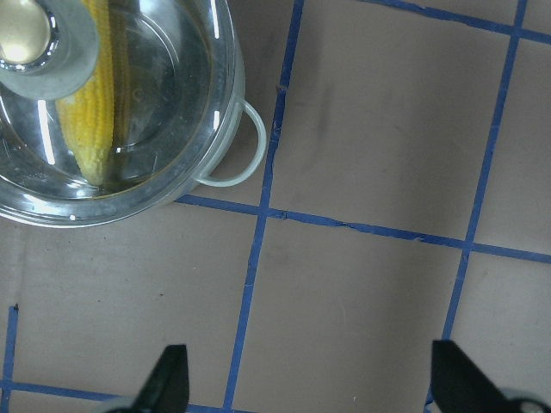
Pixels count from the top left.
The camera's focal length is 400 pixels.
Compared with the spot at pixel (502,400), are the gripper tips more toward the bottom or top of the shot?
top
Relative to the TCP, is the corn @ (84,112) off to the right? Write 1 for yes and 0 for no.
0
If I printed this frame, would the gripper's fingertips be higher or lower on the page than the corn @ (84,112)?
lower
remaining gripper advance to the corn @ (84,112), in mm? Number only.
174
